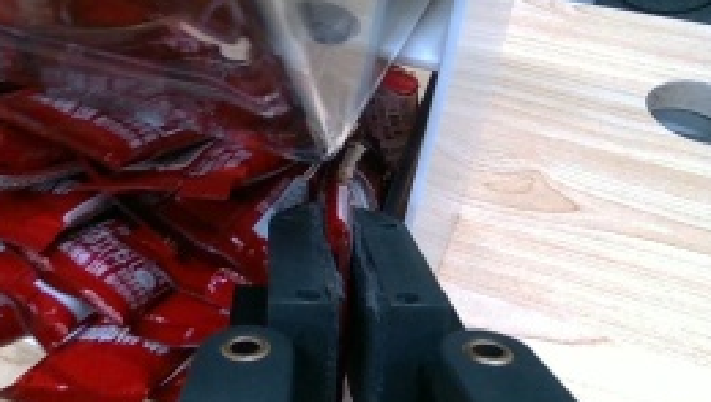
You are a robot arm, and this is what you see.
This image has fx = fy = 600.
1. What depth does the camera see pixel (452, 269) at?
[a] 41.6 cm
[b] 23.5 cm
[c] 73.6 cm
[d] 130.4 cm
b
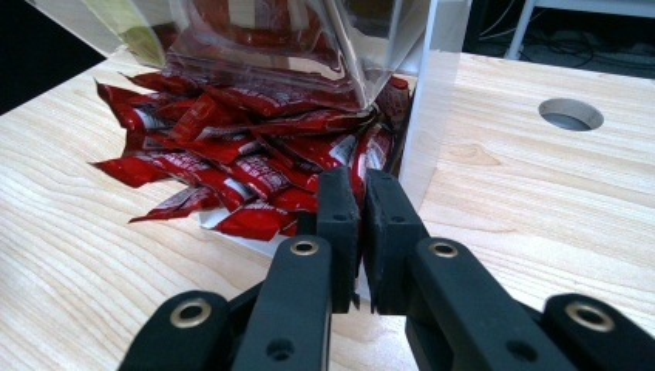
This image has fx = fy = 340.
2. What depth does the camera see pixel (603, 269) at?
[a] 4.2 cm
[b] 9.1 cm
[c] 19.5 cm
c
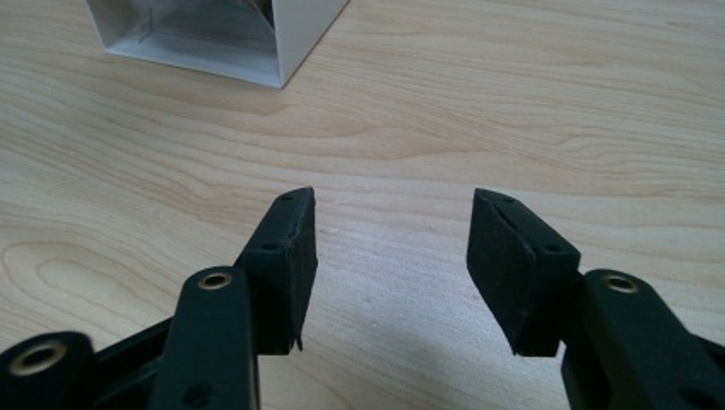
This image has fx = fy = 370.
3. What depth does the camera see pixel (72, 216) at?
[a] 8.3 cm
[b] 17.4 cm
b
